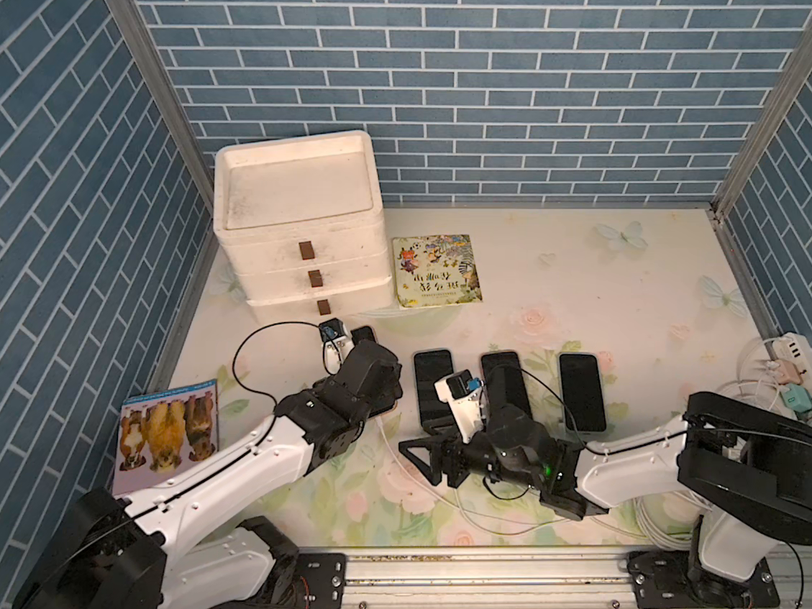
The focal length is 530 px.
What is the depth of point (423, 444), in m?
0.730
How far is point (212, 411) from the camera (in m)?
0.910
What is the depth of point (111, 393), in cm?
88.5
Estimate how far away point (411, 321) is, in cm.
103.8
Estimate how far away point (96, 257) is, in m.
0.839
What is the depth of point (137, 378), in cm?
95.8
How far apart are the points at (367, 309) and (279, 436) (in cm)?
47.2
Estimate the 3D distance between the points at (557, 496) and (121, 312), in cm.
76.4
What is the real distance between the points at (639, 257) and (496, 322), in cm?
36.8
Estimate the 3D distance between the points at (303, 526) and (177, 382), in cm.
35.8
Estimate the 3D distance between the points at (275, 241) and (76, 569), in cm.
50.8
